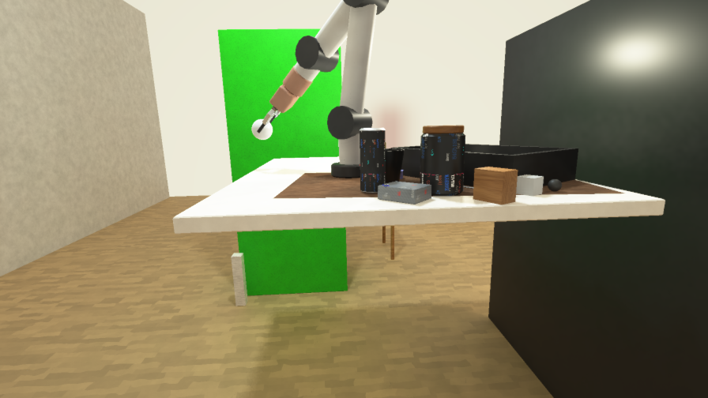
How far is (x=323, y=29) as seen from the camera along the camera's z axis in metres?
0.946

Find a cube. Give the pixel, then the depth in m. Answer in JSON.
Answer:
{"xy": [529, 185], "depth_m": 0.670}

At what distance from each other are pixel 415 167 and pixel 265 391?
1.048 meters

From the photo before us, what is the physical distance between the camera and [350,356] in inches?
60.35

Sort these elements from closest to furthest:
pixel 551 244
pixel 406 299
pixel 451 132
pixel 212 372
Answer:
pixel 451 132 < pixel 551 244 < pixel 212 372 < pixel 406 299

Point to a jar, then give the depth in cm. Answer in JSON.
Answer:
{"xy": [442, 159], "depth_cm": 66.6}

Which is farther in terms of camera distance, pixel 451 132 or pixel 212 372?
pixel 212 372

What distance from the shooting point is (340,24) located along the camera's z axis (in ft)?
2.988

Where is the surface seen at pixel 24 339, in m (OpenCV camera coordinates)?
(-1.613, 0.690, 1.710)

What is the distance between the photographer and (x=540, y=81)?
129.1cm

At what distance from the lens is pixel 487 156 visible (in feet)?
2.426

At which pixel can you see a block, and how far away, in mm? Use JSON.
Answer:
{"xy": [495, 185], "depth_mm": 612}

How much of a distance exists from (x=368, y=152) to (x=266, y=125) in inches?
21.72

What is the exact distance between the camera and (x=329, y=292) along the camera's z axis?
2123 millimetres

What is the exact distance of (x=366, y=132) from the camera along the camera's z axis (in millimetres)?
699

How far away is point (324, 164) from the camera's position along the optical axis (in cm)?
128.8

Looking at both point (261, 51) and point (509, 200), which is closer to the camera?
point (509, 200)

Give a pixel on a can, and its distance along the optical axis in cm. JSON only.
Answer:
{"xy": [372, 159], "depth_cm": 70.7}

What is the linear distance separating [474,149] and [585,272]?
1.722 feet

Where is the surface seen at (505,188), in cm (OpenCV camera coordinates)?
(26.1, -1.8, 60.4)

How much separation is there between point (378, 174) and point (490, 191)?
0.710 ft
